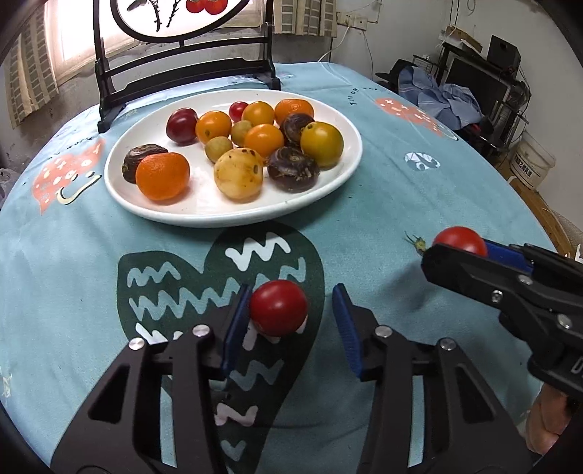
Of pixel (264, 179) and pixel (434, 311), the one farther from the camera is pixel (264, 179).
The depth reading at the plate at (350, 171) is 153 millimetres.
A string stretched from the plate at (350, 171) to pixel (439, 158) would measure 183 millimetres.
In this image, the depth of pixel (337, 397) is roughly 94 millimetres.
